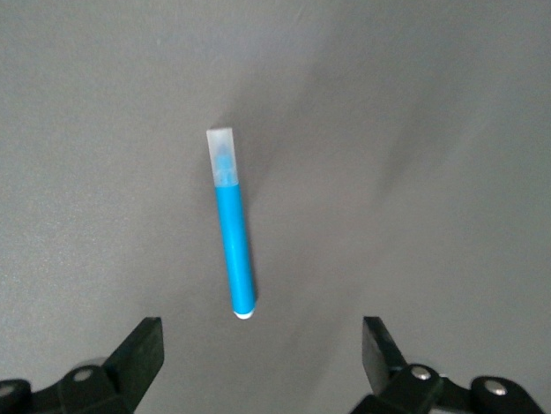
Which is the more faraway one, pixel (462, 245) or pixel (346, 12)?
pixel (462, 245)
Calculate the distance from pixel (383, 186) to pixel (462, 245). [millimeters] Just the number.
95
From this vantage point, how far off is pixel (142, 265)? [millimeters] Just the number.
226
